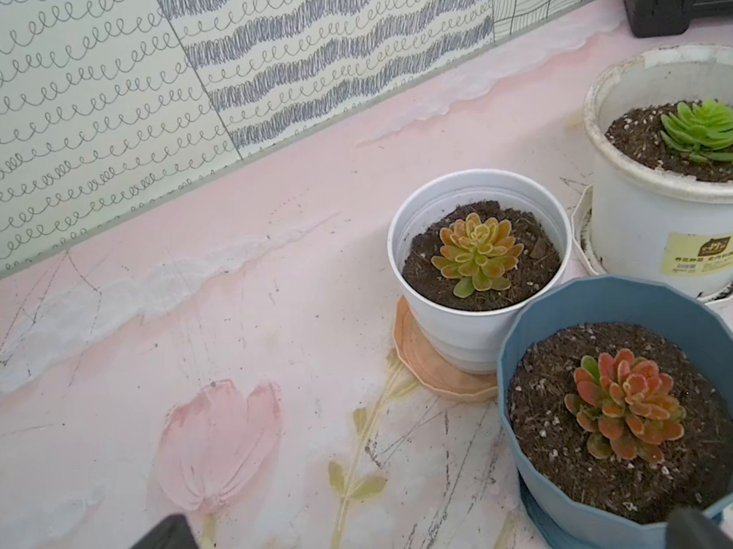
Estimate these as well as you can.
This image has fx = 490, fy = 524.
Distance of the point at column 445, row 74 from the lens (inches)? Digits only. 26.9
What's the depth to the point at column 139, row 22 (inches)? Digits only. 22.0
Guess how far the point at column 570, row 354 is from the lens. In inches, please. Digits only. 11.9
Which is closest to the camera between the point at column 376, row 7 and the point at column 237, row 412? point at column 237, row 412
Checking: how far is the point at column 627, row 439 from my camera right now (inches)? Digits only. 10.0
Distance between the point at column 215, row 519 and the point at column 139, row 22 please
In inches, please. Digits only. 18.6
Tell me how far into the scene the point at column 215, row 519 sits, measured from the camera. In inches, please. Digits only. 15.9
